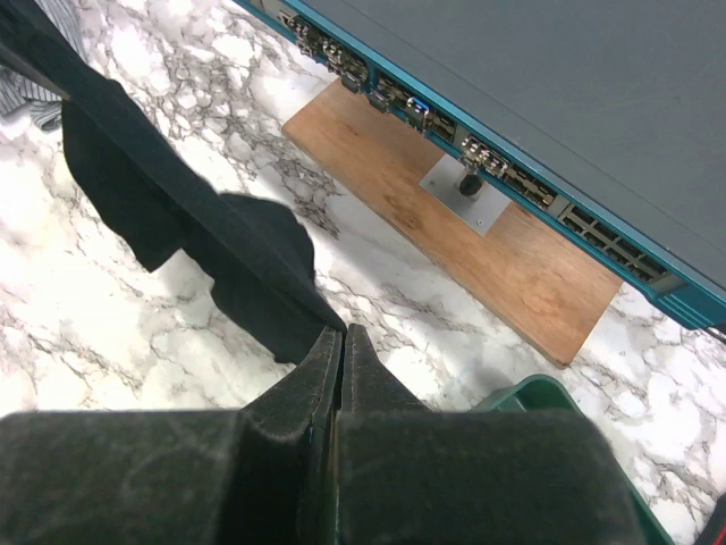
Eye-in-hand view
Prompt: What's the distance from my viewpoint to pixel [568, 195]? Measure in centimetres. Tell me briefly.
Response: The distance from the camera to pixel [568, 195] is 22 centimetres.

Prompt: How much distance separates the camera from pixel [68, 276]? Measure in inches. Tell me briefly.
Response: Pixel [68, 276] lies at roughly 19 inches from the camera.

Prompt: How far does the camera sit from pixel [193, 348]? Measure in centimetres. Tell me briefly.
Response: From where the picture was taken, pixel [193, 348] is about 47 centimetres away.

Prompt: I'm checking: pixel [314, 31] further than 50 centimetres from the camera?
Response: No.

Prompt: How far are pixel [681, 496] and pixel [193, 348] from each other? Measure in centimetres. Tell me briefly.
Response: In the real scene, pixel [681, 496] and pixel [193, 348] are separated by 56 centimetres, point to point.

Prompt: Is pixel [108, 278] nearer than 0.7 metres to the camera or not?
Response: Yes.

